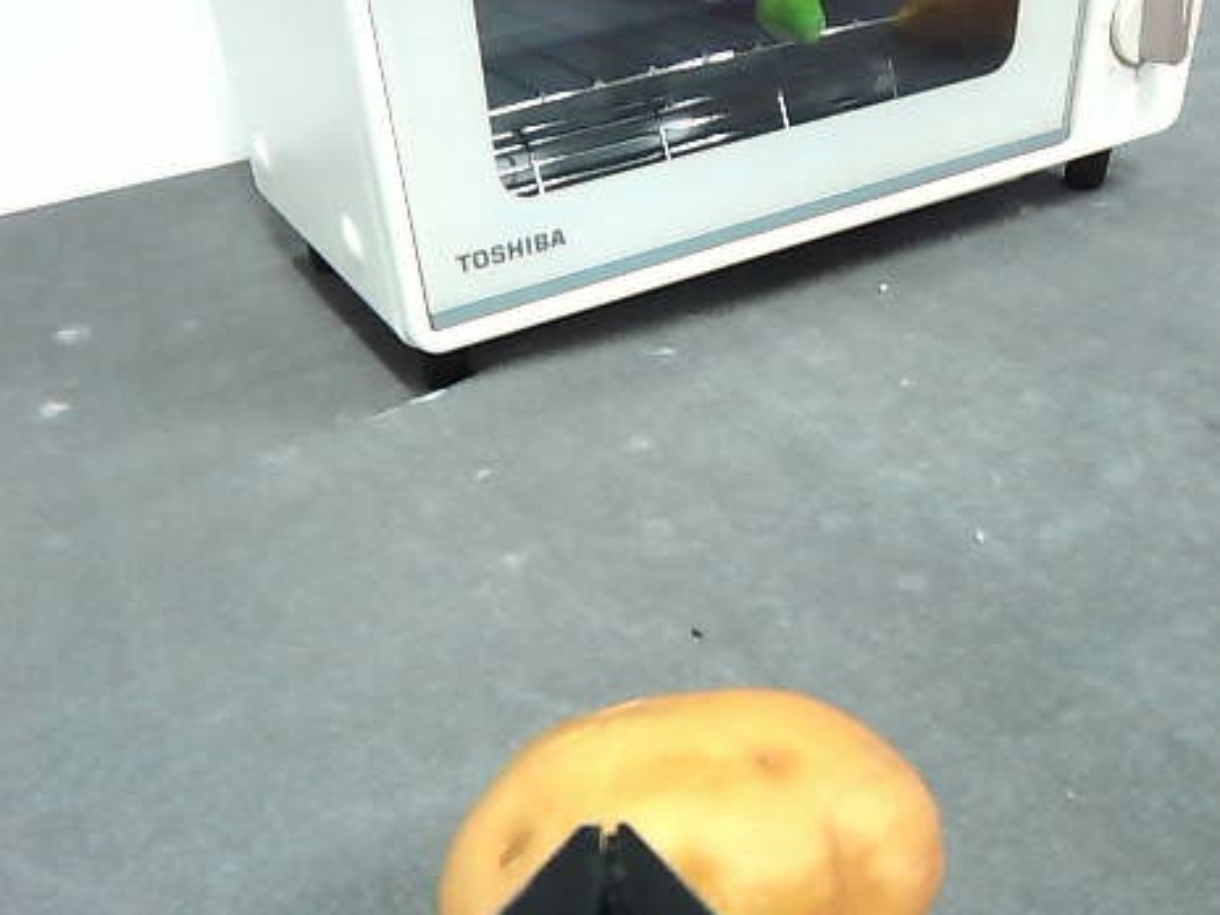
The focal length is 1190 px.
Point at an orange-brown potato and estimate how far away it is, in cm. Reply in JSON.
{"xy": [703, 829], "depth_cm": 19.3}
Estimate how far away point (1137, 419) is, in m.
0.392
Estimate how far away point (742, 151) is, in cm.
44.1
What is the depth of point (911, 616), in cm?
32.4
